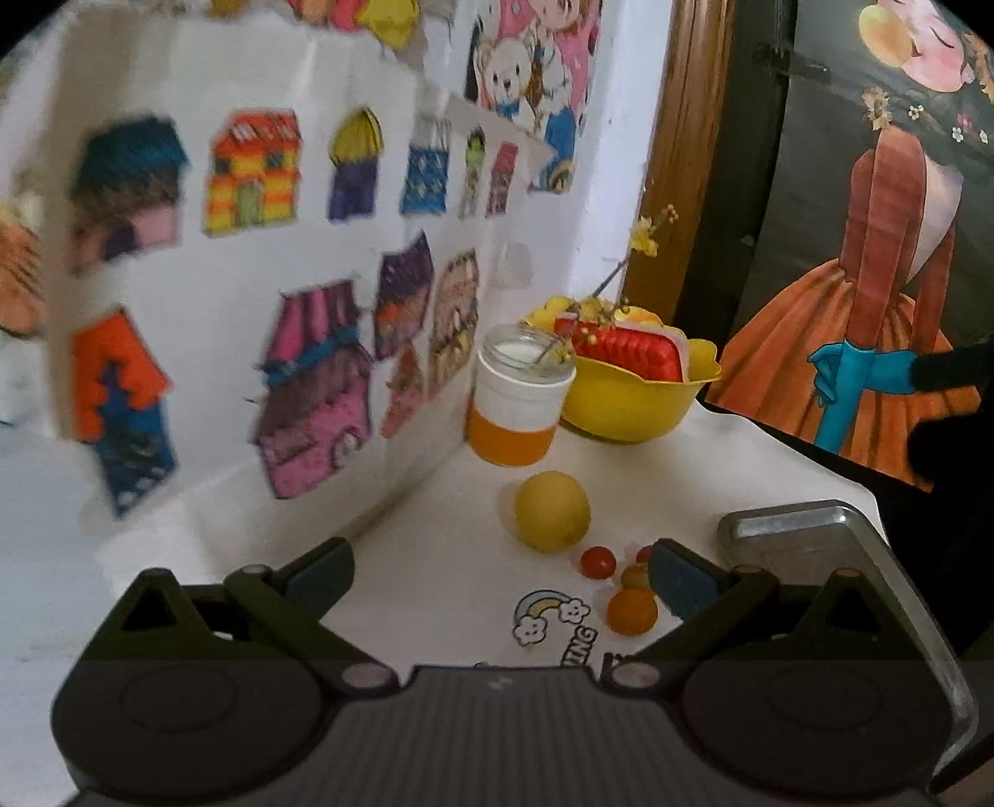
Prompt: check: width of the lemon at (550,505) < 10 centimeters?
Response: yes

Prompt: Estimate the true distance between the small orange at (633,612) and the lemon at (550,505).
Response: Roughly 9.1 centimeters.

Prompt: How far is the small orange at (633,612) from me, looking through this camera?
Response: The camera is 26.5 centimeters from the small orange at (633,612).

